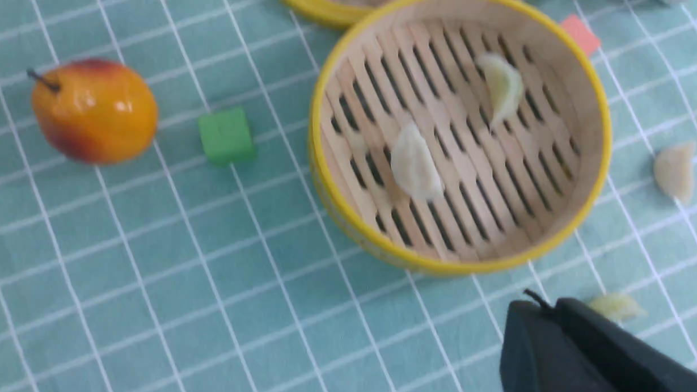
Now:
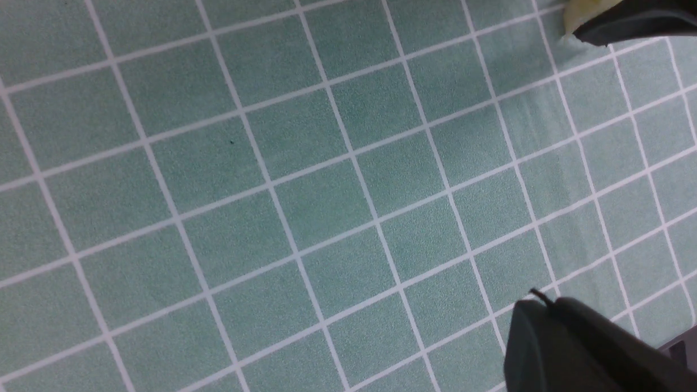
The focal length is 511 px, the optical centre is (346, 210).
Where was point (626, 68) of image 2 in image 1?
hidden
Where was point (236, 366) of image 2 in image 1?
out of view
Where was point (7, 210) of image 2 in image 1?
out of view
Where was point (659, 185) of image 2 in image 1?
out of view
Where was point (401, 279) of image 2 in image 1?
out of view
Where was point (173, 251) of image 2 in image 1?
out of view
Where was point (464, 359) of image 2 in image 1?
out of view
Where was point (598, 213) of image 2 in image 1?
out of view
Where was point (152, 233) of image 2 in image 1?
out of view
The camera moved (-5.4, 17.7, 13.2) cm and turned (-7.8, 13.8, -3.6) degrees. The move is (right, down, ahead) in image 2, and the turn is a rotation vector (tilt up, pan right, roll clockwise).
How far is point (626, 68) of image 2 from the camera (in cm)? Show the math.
Match in image 1: hidden, so can't triangulate
Depth ~ 34.1 cm
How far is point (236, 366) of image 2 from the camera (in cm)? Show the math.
Match in image 1: out of view, so can't triangulate
Depth ~ 26.1 cm
